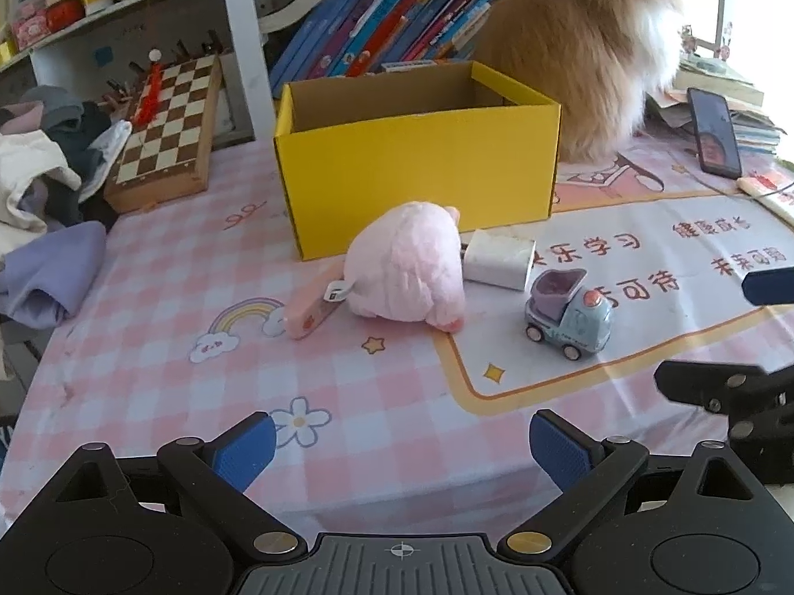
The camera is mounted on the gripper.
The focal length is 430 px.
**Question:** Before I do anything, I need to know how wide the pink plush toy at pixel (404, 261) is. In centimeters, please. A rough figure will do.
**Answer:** 7 centimeters.

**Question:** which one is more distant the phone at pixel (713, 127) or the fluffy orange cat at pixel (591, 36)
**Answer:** The phone.

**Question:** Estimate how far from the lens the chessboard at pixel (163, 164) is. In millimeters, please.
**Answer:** 470 millimeters.

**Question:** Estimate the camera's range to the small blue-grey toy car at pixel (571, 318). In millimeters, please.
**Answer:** 258 millimeters.

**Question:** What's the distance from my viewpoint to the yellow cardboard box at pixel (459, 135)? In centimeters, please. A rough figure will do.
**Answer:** 32 centimeters.

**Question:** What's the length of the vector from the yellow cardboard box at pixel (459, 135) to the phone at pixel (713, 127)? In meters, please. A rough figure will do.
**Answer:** 0.48 meters.

